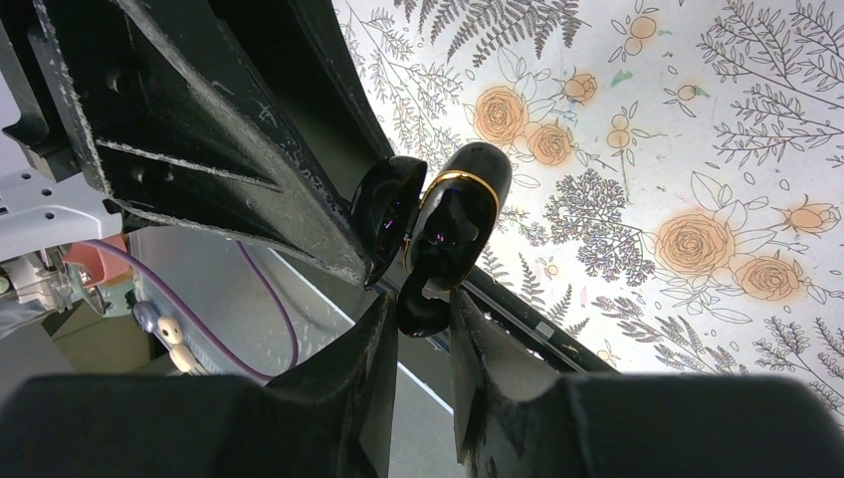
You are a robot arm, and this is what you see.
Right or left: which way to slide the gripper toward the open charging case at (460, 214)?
right

